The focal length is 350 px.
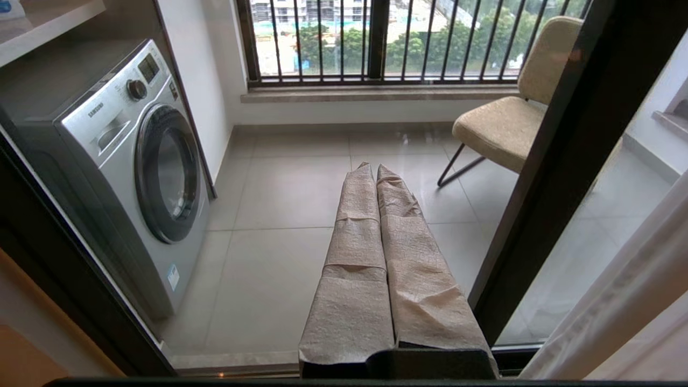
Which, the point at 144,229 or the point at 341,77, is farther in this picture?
the point at 341,77

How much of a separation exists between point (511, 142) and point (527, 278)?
908 millimetres

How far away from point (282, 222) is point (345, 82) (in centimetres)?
102.1

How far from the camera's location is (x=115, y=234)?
1.008 m

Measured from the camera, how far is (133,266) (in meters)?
1.099

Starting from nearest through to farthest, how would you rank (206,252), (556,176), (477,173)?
1. (556,176)
2. (206,252)
3. (477,173)

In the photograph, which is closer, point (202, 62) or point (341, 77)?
point (202, 62)

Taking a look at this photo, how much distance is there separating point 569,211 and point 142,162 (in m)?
1.092

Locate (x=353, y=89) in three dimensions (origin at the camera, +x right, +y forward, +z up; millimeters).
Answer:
(67, 2165, 635)

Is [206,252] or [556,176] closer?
[556,176]

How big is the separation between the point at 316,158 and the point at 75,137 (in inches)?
53.14

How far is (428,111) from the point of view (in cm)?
222.8

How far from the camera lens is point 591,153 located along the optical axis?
1.876 feet

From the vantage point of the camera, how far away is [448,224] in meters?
1.699

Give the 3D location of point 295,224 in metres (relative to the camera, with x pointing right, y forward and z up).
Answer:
(-0.230, 1.689, -0.153)

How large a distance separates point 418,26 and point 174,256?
5.650 feet

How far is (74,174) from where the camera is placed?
0.863 metres

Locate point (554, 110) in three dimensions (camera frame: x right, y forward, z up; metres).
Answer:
(0.339, 0.554, 0.133)

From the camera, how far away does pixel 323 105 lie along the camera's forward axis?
2185 mm

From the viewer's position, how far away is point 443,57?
6.913 ft

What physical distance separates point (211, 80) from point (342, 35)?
77.0 centimetres

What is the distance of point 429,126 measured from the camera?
7.510 feet

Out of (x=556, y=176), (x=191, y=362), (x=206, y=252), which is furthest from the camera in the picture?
(x=206, y=252)
